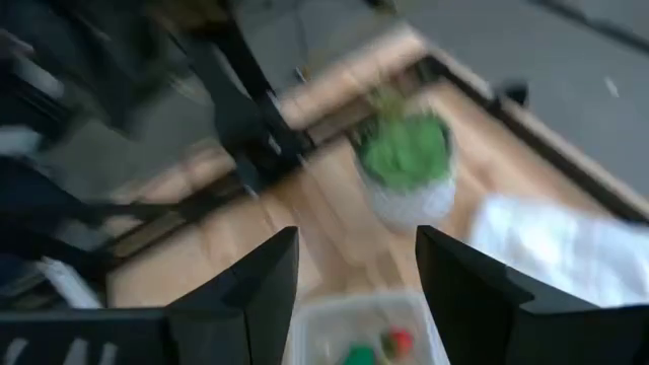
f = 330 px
- What is the lateral distance, with direction, from the gripper tips to the small red toy strawberry? A rough figure will do.
- Around 7 centimetres right.
- depth from camera for the small red toy strawberry
A rough figure will do.
- It's roughly 39 centimetres from the lens.
